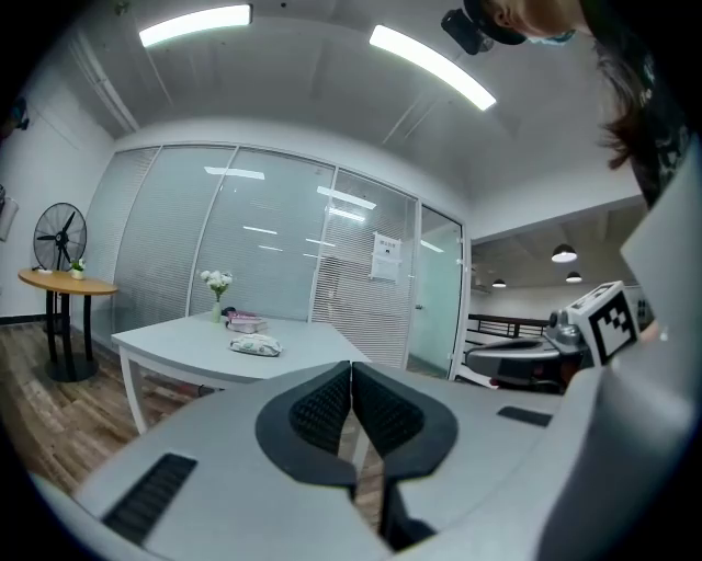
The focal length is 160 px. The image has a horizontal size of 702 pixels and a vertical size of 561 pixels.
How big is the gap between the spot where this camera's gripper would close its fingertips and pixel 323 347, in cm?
75.8

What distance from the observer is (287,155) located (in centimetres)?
144.4

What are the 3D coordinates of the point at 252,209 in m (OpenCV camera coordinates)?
(-0.906, -0.660, 1.330)

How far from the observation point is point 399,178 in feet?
6.316

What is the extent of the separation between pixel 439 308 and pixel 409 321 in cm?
64.9

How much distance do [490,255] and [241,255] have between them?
4.132 meters

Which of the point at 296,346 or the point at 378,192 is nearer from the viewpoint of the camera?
the point at 296,346

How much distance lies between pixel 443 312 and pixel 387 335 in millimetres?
1036

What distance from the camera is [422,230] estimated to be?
2.046m

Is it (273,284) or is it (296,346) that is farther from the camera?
(273,284)

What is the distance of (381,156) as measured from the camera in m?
1.856

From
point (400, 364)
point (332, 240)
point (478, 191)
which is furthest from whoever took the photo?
point (478, 191)

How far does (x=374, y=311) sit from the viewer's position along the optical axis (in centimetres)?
166.1

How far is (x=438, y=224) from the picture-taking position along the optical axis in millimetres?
2182

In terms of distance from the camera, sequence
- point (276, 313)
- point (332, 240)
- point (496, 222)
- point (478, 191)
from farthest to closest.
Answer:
point (478, 191)
point (496, 222)
point (332, 240)
point (276, 313)

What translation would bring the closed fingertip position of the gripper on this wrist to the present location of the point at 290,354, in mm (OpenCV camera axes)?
(-261, 253, 523)

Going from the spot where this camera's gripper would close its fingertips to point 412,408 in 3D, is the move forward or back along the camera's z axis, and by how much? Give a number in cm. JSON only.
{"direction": "back", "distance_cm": 5.5}

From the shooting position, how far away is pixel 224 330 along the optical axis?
2.398 ft

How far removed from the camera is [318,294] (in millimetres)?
1485

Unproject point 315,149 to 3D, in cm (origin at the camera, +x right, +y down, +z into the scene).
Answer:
(-40.6, -150.2, 157.3)

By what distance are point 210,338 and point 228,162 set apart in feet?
5.690

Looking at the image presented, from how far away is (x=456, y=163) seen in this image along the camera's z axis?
2.369 metres

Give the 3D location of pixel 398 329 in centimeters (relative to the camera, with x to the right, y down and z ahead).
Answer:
(52.6, 53.4, 175.1)

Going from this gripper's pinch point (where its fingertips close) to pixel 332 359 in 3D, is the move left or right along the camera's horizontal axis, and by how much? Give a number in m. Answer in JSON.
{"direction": "left", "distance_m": 0.084}

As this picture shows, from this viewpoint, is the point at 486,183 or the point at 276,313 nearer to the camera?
the point at 276,313

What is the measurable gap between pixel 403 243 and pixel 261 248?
1486 millimetres

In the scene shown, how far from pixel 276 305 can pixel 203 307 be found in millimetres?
666
